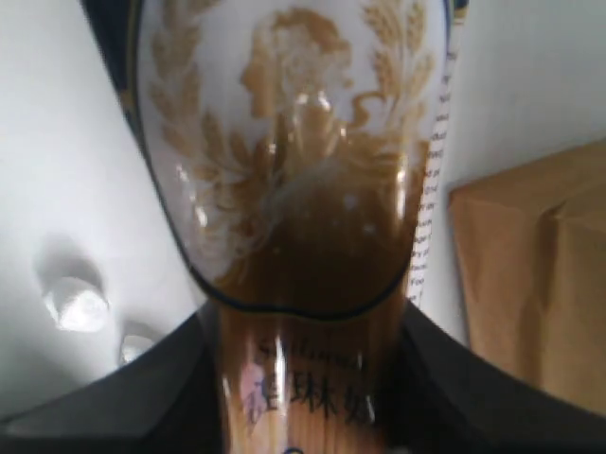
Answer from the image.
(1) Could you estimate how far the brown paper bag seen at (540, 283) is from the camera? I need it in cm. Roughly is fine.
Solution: Somewhere near 18 cm.
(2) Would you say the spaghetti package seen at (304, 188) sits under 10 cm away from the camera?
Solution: Yes
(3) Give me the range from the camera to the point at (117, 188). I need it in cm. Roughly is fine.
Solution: It's roughly 20 cm from the lens.
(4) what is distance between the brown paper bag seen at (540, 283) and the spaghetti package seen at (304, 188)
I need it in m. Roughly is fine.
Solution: Around 0.15 m, point to point.
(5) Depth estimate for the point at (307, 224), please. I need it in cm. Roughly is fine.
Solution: It's roughly 7 cm from the lens.
